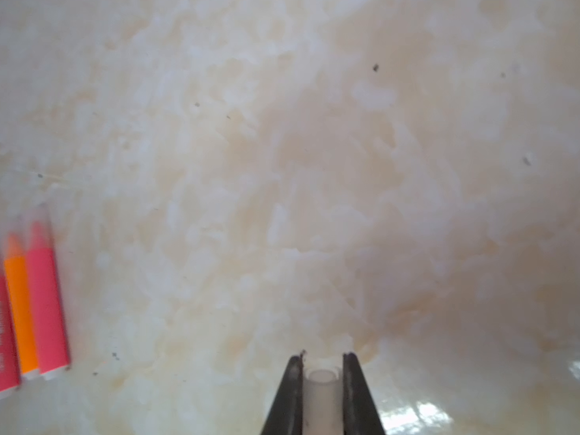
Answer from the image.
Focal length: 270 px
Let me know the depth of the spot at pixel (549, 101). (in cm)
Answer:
10.7 cm
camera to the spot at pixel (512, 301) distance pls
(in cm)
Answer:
10.7 cm
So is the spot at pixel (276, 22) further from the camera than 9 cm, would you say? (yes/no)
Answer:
yes
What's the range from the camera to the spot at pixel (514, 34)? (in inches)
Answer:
4.5 in
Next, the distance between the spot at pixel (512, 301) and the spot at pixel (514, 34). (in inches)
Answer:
4.6 in
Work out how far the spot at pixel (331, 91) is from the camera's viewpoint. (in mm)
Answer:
154 mm
